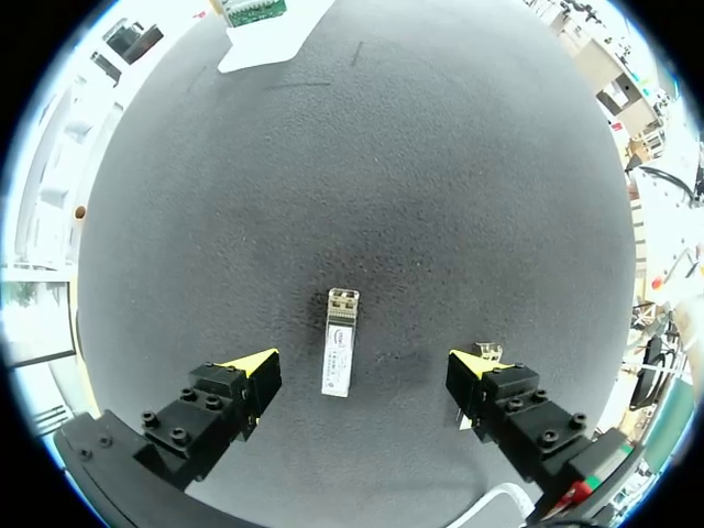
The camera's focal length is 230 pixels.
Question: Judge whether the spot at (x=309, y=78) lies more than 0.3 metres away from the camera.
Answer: no

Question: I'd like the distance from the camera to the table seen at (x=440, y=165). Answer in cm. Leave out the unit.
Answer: 11.9

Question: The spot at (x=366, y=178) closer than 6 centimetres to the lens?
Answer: no

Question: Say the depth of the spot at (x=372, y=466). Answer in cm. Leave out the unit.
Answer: 10.8

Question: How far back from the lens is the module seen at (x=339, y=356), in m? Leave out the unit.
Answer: 0.106

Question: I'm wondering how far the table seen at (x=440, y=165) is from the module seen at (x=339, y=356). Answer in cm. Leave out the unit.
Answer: 11.7

